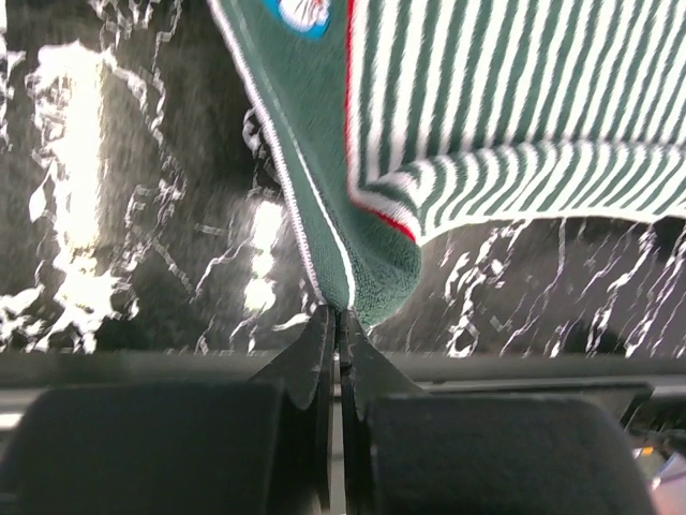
Input: Point to the towel, then give the depth in metres.
Output: 482,107, 0.252 m
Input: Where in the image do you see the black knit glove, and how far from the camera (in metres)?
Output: I can't answer that: there isn't a black knit glove in the photo.
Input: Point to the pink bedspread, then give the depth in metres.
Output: I can't tell, because I don't see any pink bedspread.
